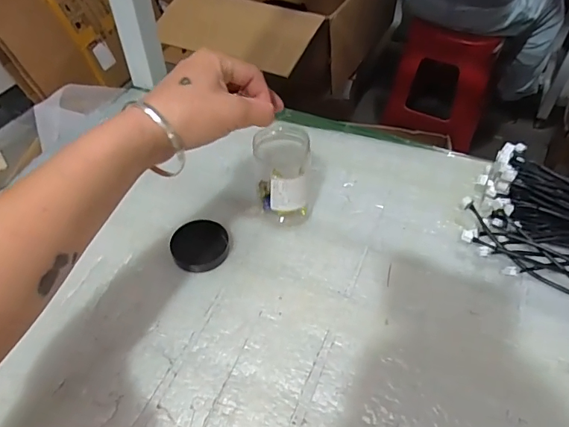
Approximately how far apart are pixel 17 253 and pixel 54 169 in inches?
2.08

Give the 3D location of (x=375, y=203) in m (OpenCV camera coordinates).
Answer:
(0.104, -0.011, 0.508)

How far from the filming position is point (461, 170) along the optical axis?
0.545 metres

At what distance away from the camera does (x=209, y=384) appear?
0.371 metres

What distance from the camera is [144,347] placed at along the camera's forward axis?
1.293 ft

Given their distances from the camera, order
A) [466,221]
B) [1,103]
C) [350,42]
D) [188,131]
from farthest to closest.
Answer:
[1,103] > [350,42] > [466,221] > [188,131]

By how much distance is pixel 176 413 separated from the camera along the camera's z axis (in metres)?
0.356

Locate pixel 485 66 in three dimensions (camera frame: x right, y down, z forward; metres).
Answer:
(0.662, -0.482, 1.466)

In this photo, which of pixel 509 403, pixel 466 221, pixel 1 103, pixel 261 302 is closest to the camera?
pixel 509 403

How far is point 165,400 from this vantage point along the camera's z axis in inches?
14.26

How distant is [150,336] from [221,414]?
9.8cm

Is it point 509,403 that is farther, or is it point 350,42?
point 350,42

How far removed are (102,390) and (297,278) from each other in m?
0.196

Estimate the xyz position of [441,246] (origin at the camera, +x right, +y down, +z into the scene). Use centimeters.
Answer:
(16.4, 3.5, 46.4)

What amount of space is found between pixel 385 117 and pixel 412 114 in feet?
0.361

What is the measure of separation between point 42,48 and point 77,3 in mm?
259

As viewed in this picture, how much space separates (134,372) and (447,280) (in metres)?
0.301

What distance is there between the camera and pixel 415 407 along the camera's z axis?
1.171 feet

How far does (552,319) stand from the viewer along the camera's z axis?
40.9cm

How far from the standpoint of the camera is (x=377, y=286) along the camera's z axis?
433 mm

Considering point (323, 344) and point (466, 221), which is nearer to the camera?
point (323, 344)

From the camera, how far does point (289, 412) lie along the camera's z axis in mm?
356

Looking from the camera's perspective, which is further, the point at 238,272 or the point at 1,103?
the point at 1,103
